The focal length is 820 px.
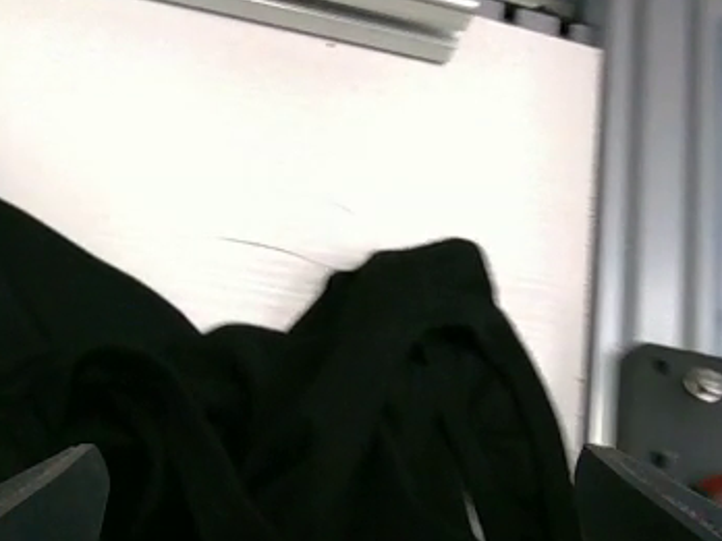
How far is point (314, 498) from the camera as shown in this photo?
0.243 metres

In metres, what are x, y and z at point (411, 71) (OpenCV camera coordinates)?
(0.023, -0.088, 0.378)

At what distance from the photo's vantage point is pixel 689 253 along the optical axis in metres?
0.377

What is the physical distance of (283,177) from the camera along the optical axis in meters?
0.345

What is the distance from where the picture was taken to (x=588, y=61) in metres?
0.404

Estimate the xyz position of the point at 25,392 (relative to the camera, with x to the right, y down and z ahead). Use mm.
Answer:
(-105, 38, 250)

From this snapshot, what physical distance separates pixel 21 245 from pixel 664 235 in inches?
10.76

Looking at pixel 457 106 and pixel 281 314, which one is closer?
pixel 281 314

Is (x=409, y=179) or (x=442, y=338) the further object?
(x=409, y=179)

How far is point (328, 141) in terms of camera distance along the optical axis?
14.00 inches

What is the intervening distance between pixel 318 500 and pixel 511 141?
0.663 ft

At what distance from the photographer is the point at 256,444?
25.2 centimetres

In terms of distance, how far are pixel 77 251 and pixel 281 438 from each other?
0.108m

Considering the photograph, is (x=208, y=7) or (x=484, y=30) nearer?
(x=208, y=7)

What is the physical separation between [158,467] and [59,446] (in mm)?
35

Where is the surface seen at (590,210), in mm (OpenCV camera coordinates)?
(103, -26, 375)

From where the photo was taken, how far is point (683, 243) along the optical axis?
379 mm

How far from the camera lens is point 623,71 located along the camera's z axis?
0.404 m

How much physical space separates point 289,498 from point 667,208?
9.28 inches

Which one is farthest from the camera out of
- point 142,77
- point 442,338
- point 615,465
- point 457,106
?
point 457,106

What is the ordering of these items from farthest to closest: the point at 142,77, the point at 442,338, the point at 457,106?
1. the point at 457,106
2. the point at 142,77
3. the point at 442,338

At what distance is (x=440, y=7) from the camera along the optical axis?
1.144ft

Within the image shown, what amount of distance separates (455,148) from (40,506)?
0.926 feet
